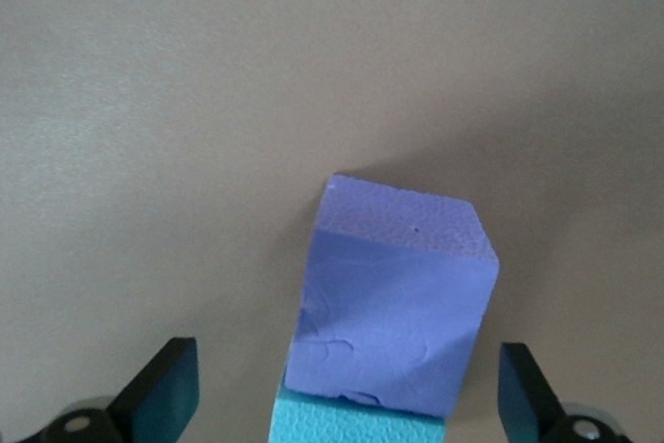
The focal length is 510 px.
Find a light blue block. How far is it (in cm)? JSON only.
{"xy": [326, 441], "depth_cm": 17.1}
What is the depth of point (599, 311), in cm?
22.4
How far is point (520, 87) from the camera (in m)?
0.198
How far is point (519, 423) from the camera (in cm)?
12.7
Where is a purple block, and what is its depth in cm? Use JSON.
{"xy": [401, 265], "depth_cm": 15.4}
